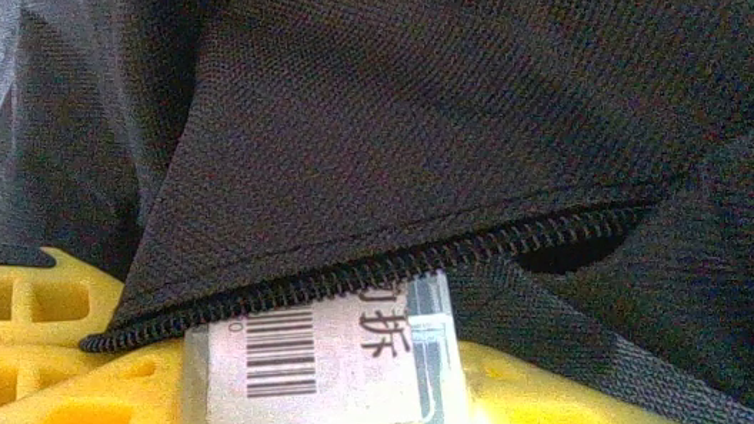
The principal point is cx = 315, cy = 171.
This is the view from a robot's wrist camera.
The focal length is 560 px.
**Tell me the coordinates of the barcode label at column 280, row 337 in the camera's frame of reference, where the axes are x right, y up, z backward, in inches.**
(-0.2, -1.0, -3.3)

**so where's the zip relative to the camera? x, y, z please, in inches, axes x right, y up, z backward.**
(-0.1, -0.7, -3.3)

